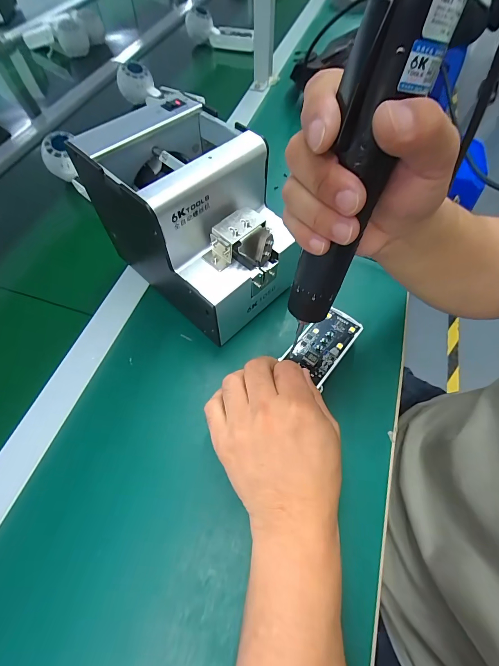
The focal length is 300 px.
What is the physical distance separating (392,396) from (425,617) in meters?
0.214

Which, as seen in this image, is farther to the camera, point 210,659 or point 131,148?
point 131,148

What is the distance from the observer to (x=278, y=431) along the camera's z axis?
192 mm

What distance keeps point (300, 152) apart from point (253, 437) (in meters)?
0.169

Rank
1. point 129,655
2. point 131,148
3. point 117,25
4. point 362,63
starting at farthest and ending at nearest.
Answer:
1. point 117,25
2. point 131,148
3. point 129,655
4. point 362,63

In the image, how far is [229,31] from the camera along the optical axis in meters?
0.683

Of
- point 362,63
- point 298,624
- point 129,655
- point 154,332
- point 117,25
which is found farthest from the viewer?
point 117,25

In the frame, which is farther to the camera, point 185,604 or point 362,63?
point 185,604

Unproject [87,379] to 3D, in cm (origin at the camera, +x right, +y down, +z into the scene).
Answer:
(-16.3, 4.7, 30.5)

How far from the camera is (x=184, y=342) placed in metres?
0.329

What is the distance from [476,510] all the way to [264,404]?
0.644 feet

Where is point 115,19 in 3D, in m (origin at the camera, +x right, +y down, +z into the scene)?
(-0.434, -1.013, 0.982)

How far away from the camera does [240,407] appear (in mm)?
213

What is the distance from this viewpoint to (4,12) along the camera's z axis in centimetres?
76.6

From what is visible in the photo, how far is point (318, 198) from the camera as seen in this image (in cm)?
16.8

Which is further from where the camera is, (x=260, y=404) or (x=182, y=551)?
(x=182, y=551)

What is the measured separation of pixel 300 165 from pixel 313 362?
0.170m

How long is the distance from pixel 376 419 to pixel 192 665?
23.8cm

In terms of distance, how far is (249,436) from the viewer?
0.647 feet

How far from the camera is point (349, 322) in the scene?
1.029 ft

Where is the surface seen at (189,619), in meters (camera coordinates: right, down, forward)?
(-0.043, 0.208, 0.221)

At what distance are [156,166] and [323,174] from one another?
8.08 inches

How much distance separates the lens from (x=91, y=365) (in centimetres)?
31.1
